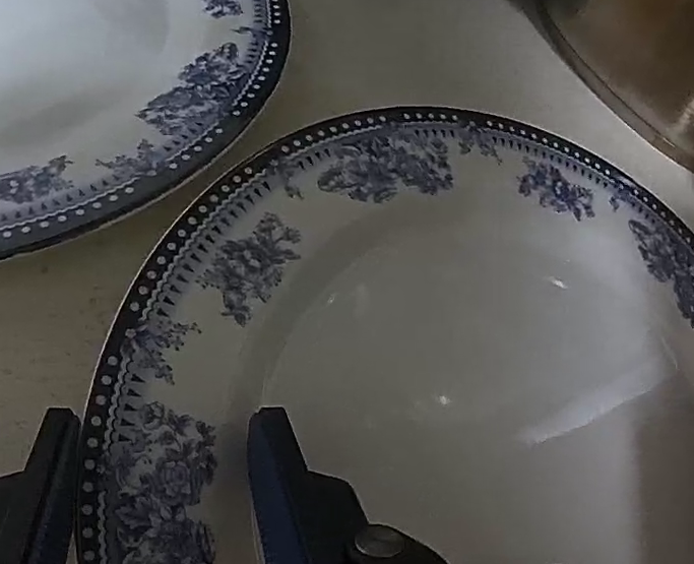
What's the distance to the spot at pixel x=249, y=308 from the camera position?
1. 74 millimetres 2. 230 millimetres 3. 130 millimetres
3
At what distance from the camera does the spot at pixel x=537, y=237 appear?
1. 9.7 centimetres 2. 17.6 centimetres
2
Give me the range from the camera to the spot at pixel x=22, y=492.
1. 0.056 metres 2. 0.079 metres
2
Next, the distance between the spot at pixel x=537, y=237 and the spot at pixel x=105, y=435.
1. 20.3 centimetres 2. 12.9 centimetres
2
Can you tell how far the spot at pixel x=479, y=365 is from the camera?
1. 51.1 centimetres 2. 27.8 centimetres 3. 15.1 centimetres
3
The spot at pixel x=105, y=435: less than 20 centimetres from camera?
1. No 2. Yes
2
